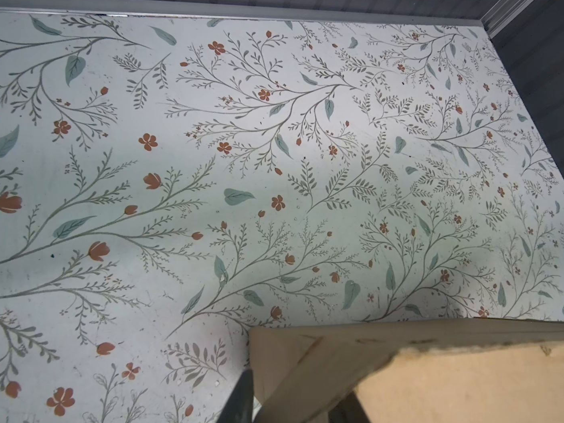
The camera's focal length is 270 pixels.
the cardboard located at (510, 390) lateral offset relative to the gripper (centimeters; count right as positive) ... 10
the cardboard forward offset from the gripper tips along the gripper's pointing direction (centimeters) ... 2
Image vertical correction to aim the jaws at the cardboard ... down
